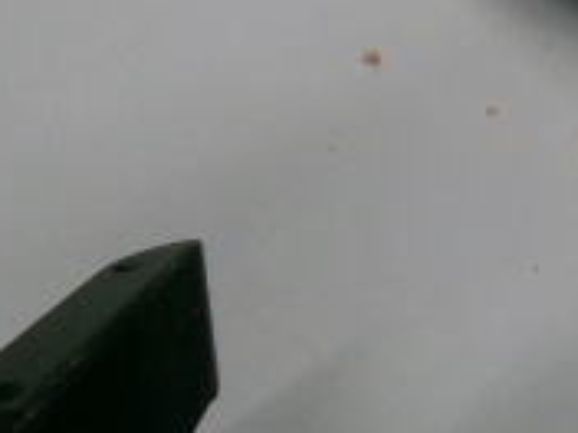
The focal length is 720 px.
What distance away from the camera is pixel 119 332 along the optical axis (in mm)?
76

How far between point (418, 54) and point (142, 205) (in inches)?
2.86

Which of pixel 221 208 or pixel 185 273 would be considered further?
pixel 221 208

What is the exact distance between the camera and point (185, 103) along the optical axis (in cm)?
16.8

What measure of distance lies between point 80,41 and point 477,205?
10.3 centimetres

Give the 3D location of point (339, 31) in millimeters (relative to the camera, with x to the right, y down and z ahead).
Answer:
(13, -46, 178)

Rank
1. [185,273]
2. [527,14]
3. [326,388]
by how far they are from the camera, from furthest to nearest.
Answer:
[527,14]
[326,388]
[185,273]

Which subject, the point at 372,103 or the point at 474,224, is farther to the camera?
the point at 372,103

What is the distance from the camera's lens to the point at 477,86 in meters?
0.163

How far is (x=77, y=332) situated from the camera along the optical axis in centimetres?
7.4

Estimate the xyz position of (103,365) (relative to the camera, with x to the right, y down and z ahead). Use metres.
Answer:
(-0.017, 0.014, 0.073)

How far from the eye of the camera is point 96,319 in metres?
0.076

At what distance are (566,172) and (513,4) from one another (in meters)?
0.057

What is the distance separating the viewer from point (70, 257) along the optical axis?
0.478 ft

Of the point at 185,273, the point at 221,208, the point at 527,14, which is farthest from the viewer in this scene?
the point at 527,14

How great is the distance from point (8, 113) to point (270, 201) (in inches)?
2.49

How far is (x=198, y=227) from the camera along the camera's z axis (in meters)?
0.147

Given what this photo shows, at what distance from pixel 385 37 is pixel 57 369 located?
0.424ft

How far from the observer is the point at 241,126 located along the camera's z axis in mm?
162

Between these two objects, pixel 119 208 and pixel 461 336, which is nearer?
pixel 461 336

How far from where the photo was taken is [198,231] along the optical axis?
14.6 centimetres

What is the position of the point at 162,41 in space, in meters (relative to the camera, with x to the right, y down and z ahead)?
(-0.029, -0.042, 0.181)

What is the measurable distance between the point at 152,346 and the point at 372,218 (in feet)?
0.229
